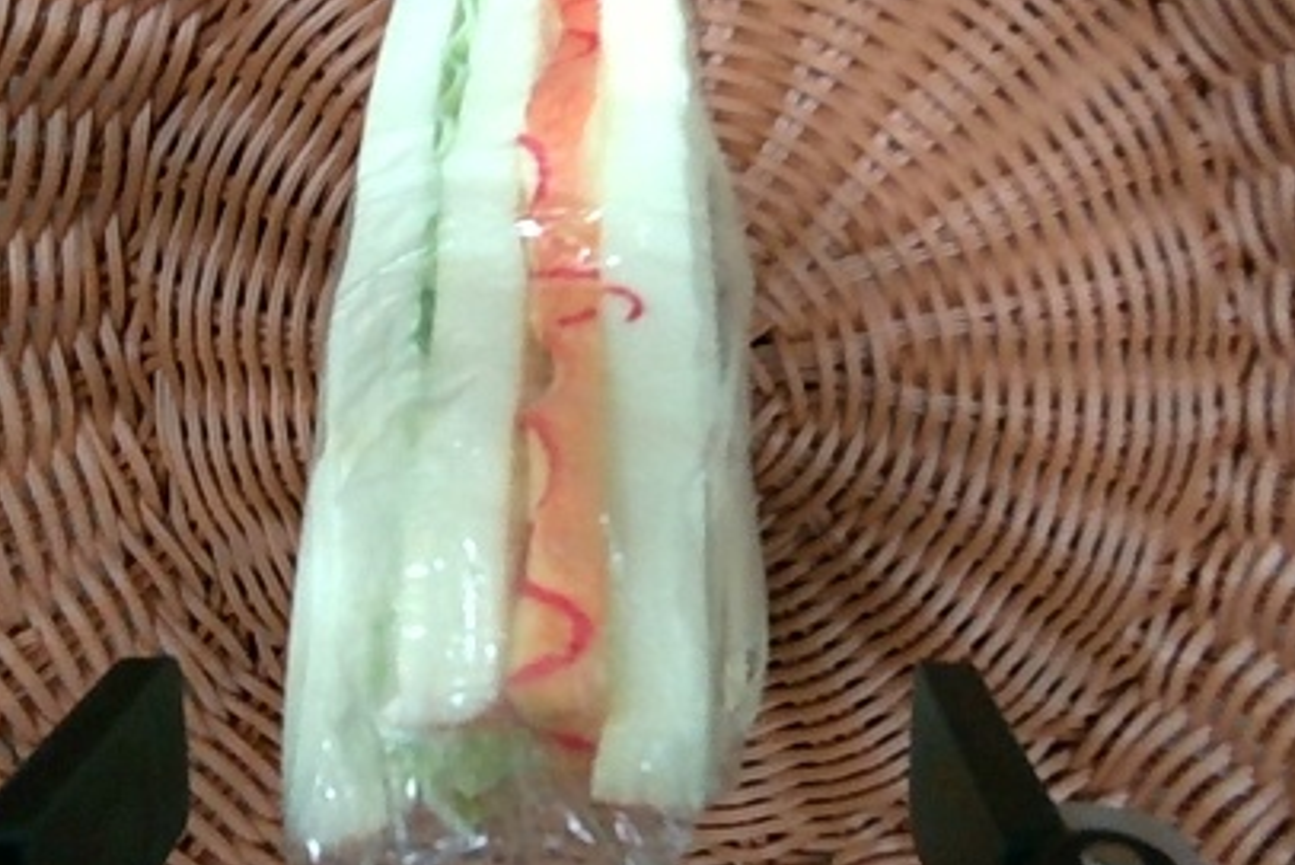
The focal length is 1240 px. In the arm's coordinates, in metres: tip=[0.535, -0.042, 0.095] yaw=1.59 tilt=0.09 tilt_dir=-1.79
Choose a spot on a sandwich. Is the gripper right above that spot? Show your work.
Sandwich: pixel (531, 429)
Going straight down, the gripper lands at: (558, 681)
Error right in the image ~ -0.001 m
Error up in the image ~ 0.036 m
Image right, in the arm's axes = (cos(yaw), sin(yaw)) = (cos(1.59), sin(1.59)) = (-0.019, 1.000)
Image up, in the arm's axes = (-sin(yaw), cos(yaw)) = (-1.000, -0.019)
Move = error right * image right + error up * image up = -0.001 * (-0.019, 1.000) + 0.036 * (-1.000, -0.019) = (-0.036, -0.002) m
Goal = tip + move = (0.535, -0.042) + (-0.036, -0.002) = (0.499, -0.044) m
Length of the move = sqrt((-0.036)**2 + (-0.002)**2) = 0.036 m
Lined up (within 0.02 m)? 0.036 >= 0.02, so no
